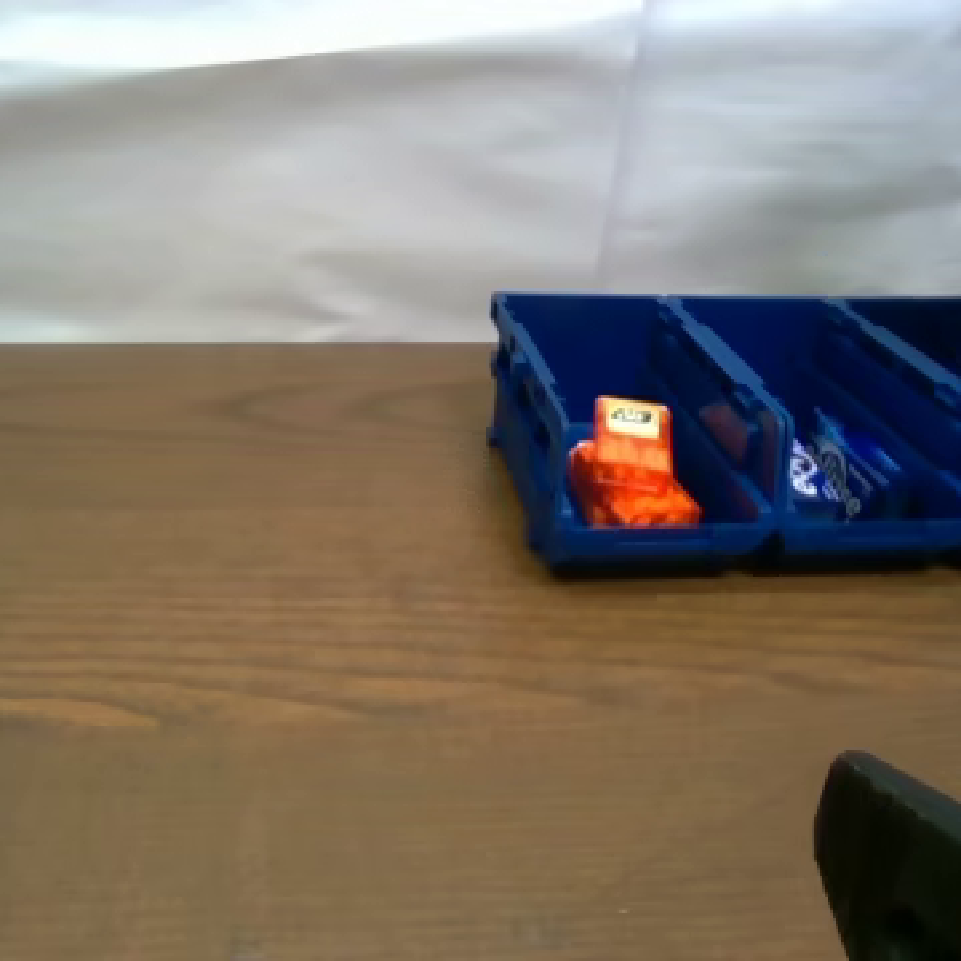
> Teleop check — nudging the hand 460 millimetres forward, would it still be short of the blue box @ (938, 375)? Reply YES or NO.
NO
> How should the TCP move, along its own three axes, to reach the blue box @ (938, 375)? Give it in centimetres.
Move 24.1 centimetres to the right, 6.1 centimetres down and 32.9 centimetres forward.
